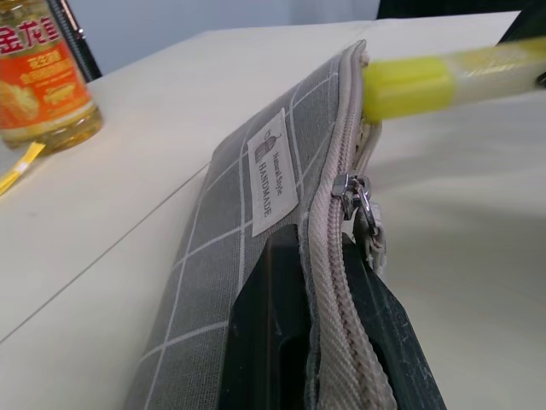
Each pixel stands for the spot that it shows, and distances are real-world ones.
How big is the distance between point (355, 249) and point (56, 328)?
6.71 inches

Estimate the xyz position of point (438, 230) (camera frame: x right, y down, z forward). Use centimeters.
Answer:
(8.6, 1.2, 17.5)

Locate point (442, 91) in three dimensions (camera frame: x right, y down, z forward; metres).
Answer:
(0.070, -0.048, 0.138)

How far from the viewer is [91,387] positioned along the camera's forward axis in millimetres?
140

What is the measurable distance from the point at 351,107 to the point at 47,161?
351 mm

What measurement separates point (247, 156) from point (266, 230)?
5.5 centimetres

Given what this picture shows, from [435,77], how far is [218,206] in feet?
0.355

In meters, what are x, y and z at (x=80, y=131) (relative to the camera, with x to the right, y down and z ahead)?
(-0.211, -0.083, 0.368)

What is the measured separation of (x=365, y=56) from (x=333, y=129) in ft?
0.201

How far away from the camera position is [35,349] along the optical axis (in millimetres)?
163

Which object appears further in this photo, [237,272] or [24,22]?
[24,22]

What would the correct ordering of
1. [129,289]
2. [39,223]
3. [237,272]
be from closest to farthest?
[237,272], [129,289], [39,223]

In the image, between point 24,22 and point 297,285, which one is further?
point 24,22

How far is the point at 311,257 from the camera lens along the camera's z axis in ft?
0.227

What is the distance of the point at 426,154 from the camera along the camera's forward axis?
9.20 inches

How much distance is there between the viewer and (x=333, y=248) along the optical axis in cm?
7.0

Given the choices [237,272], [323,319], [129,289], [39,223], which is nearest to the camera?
[323,319]

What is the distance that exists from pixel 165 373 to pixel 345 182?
0.309 ft

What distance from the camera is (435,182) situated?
207mm

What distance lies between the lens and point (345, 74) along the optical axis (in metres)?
0.129

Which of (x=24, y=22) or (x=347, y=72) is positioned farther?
(x=24, y=22)

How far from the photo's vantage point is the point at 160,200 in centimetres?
25.1

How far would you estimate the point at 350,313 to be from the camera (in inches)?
2.42
